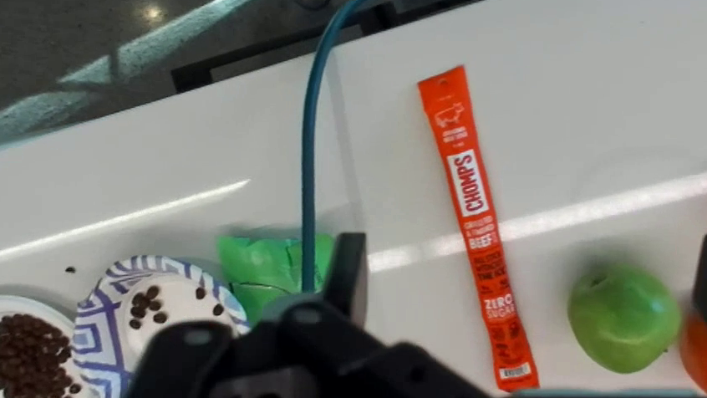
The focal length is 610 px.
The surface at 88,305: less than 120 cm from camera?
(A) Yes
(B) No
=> (A) Yes
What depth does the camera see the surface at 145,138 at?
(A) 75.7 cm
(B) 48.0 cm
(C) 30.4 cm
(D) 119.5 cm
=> (B) 48.0 cm
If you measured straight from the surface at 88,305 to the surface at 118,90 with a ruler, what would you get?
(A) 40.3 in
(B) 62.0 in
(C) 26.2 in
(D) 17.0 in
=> (A) 40.3 in
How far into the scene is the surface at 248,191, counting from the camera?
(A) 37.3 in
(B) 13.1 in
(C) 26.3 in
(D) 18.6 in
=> (D) 18.6 in
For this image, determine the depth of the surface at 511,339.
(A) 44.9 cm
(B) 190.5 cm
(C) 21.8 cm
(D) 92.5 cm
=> (A) 44.9 cm
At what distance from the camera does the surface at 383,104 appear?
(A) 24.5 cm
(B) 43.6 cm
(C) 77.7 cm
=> (B) 43.6 cm
